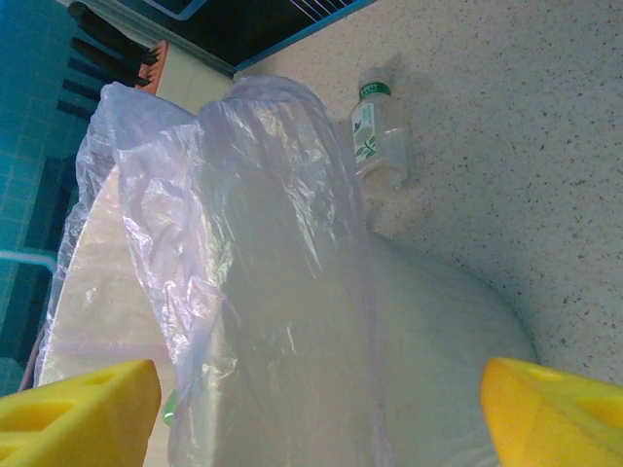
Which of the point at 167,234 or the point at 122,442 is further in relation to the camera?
the point at 167,234

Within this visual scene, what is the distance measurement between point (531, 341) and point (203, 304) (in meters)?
0.30

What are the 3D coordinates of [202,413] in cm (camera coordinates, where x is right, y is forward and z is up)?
(-2.6, 8.9, -4.1)

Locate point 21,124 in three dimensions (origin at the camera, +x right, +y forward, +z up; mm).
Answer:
(-527, 682, 205)

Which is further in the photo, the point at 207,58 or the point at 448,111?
the point at 207,58

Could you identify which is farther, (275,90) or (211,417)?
(275,90)

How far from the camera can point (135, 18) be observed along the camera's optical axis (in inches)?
30.27

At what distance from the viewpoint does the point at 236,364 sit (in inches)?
3.61

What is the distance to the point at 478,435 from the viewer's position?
191mm

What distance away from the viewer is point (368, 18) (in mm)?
551

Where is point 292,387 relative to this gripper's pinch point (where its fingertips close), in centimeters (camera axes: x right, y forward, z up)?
(-0.7, 0.4, -0.4)

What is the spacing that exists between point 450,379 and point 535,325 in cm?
17.0

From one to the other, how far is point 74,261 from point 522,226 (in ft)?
1.20

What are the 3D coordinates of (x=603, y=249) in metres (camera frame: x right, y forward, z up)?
(0.221, 0.287, -0.009)

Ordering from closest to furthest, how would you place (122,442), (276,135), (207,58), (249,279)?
(122,442)
(249,279)
(276,135)
(207,58)

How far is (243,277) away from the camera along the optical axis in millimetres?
98

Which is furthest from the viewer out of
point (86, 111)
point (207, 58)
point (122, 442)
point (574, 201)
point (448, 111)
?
point (207, 58)

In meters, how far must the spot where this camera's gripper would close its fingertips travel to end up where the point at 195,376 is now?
0.03

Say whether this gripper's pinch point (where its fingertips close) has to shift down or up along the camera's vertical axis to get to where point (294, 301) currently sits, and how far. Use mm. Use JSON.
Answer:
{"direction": "up", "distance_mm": 18}

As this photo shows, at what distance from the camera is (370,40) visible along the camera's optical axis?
53.7 centimetres

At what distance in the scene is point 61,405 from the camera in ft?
0.23

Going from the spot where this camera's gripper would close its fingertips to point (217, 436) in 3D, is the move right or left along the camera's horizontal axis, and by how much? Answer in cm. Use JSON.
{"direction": "left", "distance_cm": 2.3}

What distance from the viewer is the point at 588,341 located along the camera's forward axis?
11.12 inches

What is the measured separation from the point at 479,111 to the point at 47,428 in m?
0.42

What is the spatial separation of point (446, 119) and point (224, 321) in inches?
15.52

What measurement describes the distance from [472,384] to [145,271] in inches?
6.85

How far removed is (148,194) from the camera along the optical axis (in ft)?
0.35
